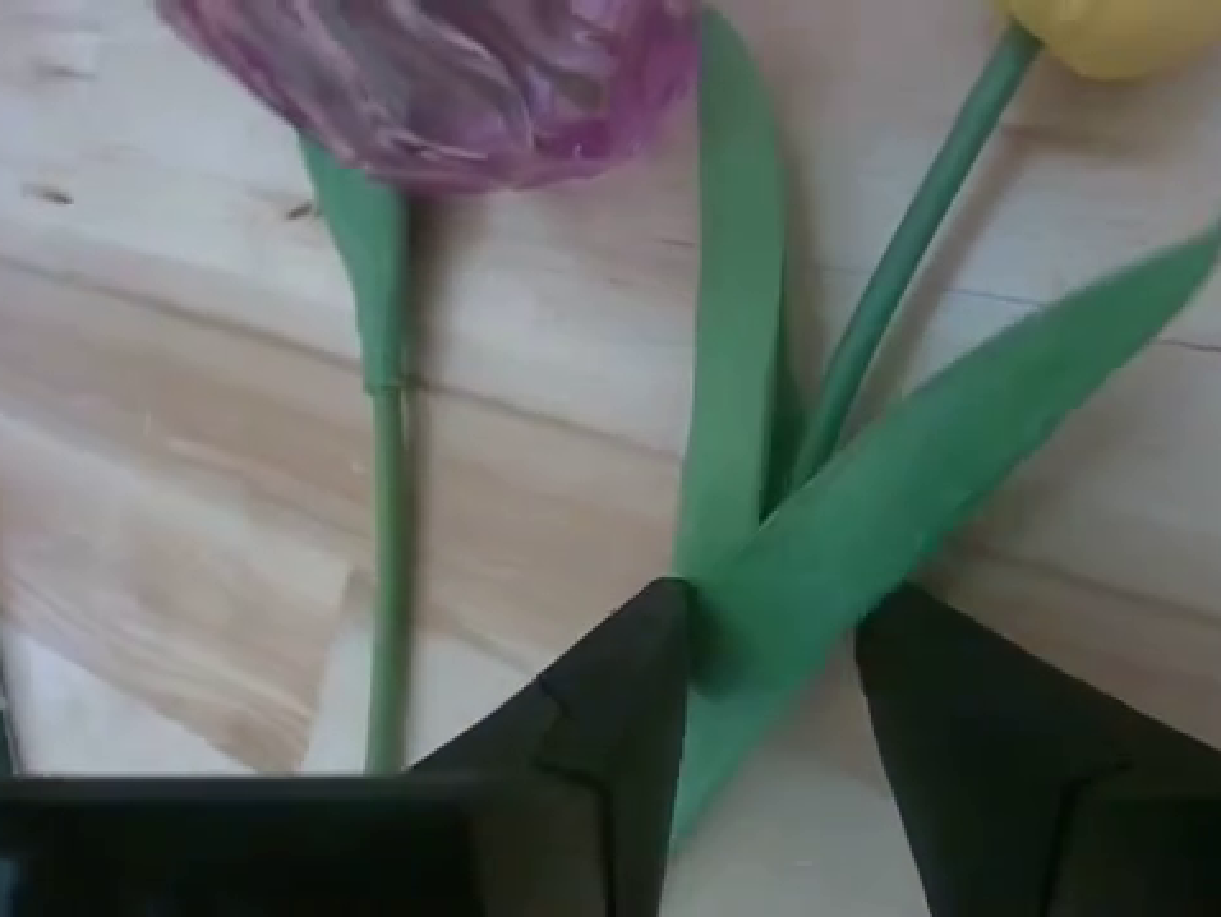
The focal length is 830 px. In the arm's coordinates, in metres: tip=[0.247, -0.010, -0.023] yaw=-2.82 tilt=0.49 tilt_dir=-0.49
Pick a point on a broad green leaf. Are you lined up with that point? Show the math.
Broad green leaf: at (854, 532)
Going straight down, the gripper lands at: (779, 604)
Error right in the image ~ 0.012 m
Error up in the image ~ 0.011 m
Image right, in the arm's axes = (cos(yaw), sin(yaw)) = (cos(-2.82), sin(-2.82)) = (-0.949, -0.316)
Image up, in the arm's axes = (-sin(yaw), cos(yaw)) = (0.316, -0.949)
Move = error right * image right + error up * image up = 0.012 * (-0.949, -0.316) + 0.011 * (0.316, -0.949) = (-0.008, -0.014) m
Goal = tip + move = (0.247, -0.010) + (-0.008, -0.014) = (0.239, -0.024) m
Length of the move = sqrt((-0.008)**2 + (-0.014)**2) = 0.016 m
Lined up (within 0.02 m)? 0.016 < 0.02, so yes
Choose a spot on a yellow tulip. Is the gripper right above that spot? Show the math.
Yellow tulip: at (1120, 39)
Going straight down, the gripper lands at: (779, 604)
Error right in the image ~ 0.038 m
Error up in the image ~ 0.061 m
Image right, in the arm's axes = (cos(yaw), sin(yaw)) = (cos(-2.82), sin(-2.82)) = (-0.949, -0.316)
Image up, in the arm's axes = (-sin(yaw), cos(yaw)) = (0.316, -0.949)
Move = error right * image right + error up * image up = 0.038 * (-0.949, -0.316) + 0.061 * (0.316, -0.949) = (-0.017, -0.070) m
Goal = tip + move = (0.247, -0.010) + (-0.017, -0.070) = (0.230, -0.080) m
Length of the move = sqrt((-0.017)**2 + (-0.070)**2) = 0.072 m
Lined up (within 0.02 m)? 0.072 >= 0.02, so no
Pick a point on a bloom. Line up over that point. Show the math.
Bloom: at (489, 93)
Going straight down, the gripper lands at: (779, 604)
Error right in the image ~ -0.029 m
Error up in the image ~ 0.062 m
Image right, in the arm's axes = (cos(yaw), sin(yaw)) = (cos(-2.82), sin(-2.82)) = (-0.949, -0.316)
Image up, in the arm's axes = (-sin(yaw), cos(yaw)) = (0.316, -0.949)
Move = error right * image right + error up * image up = -0.029 * (-0.949, -0.316) + 0.062 * (0.316, -0.949) = (0.047, -0.050) m
Goal = tip + move = (0.247, -0.010) + (0.047, -0.050) = (0.294, -0.060) m
Length of the move = sqrt(0.047**2 + (-0.050)**2) = 0.069 m
Lined up to begin with (within 0.02 m)? 0.069 >= 0.02, so no
